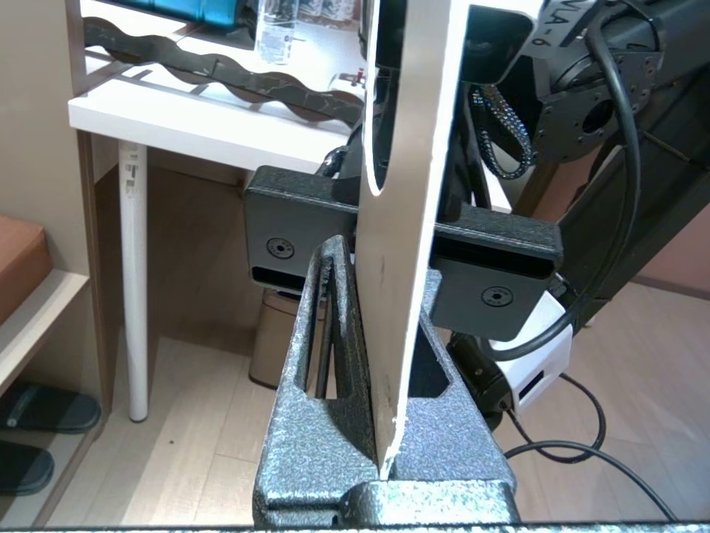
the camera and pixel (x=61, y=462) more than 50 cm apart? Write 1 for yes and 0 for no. 1
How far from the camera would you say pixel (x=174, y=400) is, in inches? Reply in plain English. Measured from the camera, pixel (x=174, y=400) is 41.7 in away.
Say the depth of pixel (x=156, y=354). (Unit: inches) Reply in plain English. From the viewpoint of this photo, pixel (x=156, y=354) is 45.0 in away.
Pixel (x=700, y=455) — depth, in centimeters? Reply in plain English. The camera sees pixel (x=700, y=455) at a depth of 145.9 cm.
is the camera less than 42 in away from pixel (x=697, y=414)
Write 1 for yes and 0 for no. 0
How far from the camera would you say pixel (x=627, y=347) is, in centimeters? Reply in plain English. Looking through the camera, pixel (x=627, y=347) is about 178.7 cm away.
